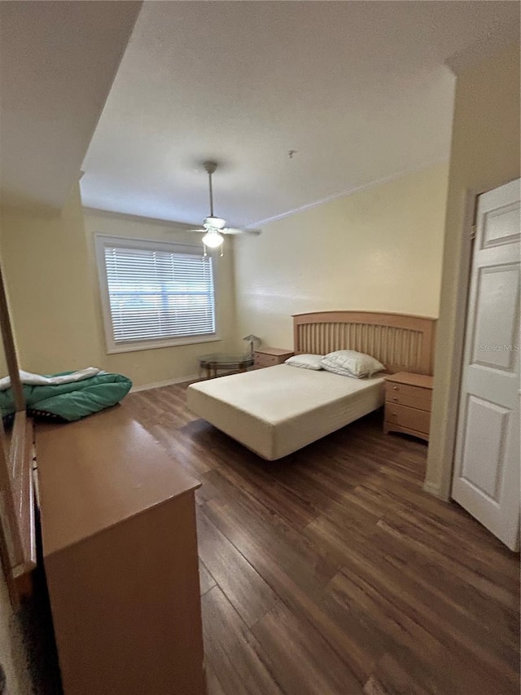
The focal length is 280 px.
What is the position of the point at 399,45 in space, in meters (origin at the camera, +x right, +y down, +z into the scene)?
(0.70, -1.52, 1.42)

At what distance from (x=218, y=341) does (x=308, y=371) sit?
2.40 meters

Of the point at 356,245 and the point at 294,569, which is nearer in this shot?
the point at 294,569

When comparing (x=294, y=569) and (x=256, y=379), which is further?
(x=256, y=379)

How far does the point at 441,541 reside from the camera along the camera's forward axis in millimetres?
1584

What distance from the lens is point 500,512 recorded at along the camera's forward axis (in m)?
1.53

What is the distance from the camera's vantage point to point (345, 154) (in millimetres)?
2473

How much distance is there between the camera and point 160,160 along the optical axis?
2.47 meters

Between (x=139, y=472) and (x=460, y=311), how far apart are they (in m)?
1.91

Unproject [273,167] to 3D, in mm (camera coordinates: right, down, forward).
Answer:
(121, -1728, 2693)

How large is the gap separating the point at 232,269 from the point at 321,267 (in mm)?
2050

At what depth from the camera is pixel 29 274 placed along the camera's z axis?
2.54 meters

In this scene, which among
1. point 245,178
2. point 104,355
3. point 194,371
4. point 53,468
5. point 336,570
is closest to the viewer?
point 53,468

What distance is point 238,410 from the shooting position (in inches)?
90.1

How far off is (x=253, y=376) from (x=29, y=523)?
8.53ft

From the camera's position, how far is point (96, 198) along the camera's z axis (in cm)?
341

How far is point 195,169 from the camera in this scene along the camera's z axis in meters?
2.68

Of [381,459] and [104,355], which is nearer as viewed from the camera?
[381,459]

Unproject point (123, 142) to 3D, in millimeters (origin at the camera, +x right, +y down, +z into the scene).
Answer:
(-1071, -1602, 2189)

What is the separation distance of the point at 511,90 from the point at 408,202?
5.11ft

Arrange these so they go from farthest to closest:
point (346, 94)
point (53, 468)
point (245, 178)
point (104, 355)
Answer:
point (104, 355)
point (245, 178)
point (346, 94)
point (53, 468)

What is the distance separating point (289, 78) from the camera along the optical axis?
5.25 ft

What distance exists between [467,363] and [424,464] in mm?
1044
